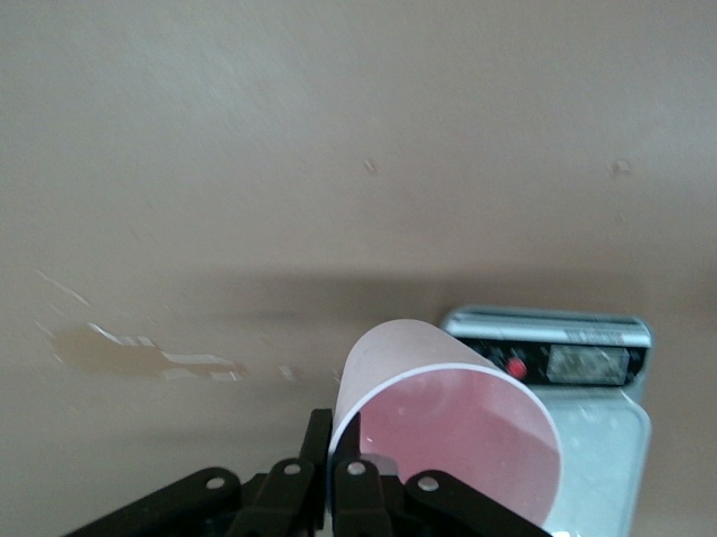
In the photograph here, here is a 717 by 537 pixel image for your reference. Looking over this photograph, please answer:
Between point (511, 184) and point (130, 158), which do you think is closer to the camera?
point (130, 158)

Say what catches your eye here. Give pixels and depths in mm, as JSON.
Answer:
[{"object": "pale dried stain", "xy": [136, 351], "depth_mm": 263}]

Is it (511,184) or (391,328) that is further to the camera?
(511,184)

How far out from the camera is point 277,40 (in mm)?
236

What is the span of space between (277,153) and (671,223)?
262mm

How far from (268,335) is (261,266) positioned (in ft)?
0.143

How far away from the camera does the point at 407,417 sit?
0.211m

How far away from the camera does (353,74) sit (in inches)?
9.64

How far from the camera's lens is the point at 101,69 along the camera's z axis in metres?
0.229

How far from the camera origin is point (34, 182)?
0.236 m

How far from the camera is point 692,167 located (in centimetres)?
28.1

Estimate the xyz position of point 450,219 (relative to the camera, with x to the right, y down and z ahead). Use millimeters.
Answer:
(55, -33, 270)

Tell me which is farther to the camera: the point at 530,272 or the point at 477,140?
the point at 530,272

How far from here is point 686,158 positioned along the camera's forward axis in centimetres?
27.9

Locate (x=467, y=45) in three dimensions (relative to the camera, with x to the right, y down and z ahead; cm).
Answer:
(6.1, -13.2, 24.9)

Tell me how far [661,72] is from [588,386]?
203 millimetres

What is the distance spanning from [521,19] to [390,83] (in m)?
0.085

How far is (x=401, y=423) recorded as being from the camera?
209 millimetres
